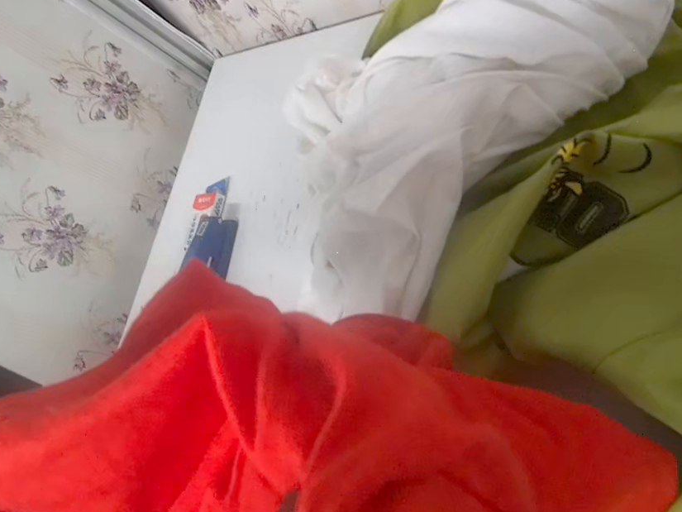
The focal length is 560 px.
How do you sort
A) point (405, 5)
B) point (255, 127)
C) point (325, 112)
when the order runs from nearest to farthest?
point (325, 112) → point (405, 5) → point (255, 127)

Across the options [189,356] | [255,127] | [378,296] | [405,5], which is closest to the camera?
[189,356]

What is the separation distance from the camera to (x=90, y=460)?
0.135 metres

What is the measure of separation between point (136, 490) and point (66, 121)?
0.752 metres

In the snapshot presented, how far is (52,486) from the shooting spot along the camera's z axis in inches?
5.50

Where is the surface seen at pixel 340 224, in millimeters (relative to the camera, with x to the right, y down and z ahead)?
(-1, -24, 429)

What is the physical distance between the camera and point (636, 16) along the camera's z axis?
0.347 m

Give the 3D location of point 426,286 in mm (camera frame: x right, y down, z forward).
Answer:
(57, 18, 383)

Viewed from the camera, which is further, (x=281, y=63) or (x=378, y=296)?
(x=281, y=63)

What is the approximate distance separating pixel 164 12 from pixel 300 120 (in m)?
0.522

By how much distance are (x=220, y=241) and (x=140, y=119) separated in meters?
0.301

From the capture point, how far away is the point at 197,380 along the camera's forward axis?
12.4 centimetres

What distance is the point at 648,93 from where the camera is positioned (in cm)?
37.1

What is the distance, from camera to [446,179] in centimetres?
37.6

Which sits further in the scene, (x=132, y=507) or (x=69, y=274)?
(x=69, y=274)

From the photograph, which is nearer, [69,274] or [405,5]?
[405,5]

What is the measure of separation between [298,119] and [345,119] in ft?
0.152

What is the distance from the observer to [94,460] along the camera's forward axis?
13.4cm

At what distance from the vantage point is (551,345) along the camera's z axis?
1.069 feet

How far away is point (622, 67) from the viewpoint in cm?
36.0

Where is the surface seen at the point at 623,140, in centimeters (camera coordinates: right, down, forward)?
(15.8, -6.2, 31.6)

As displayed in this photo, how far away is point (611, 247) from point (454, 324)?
10.0 cm

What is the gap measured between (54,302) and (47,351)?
0.065 meters
